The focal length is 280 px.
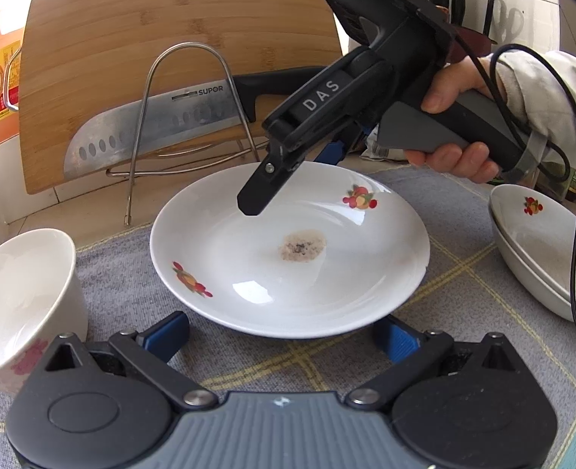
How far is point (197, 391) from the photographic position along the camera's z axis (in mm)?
58

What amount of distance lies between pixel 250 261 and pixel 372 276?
0.076 meters

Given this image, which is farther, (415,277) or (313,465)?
(415,277)

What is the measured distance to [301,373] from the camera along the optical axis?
0.121 meters

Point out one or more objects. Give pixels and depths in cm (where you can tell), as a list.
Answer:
- kitchen knife (152, 125): 20.5 cm
- wire rack (224, 66)
- white bowl (23, 292)
- grey checked cloth (455, 315): 14.6 cm
- white plate (285, 273): 17.1 cm
- bamboo cutting board (133, 49): 18.5 cm

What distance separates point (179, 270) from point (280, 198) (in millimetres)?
112

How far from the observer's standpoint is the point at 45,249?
12.3 centimetres

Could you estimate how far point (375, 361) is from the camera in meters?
0.126

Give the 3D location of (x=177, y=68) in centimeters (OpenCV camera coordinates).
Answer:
(-9.6, -14.8, 20.5)

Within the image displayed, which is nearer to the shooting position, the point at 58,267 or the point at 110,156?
the point at 58,267

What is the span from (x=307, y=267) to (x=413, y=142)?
106mm

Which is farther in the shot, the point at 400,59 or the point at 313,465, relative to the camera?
the point at 400,59

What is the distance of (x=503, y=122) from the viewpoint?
0.416ft

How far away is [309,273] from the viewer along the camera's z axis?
171 mm

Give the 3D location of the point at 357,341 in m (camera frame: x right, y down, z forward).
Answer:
(0.036, 0.055, 0.135)

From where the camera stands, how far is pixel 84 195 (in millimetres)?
274

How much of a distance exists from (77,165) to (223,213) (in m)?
0.139

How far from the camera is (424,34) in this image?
0.112 m
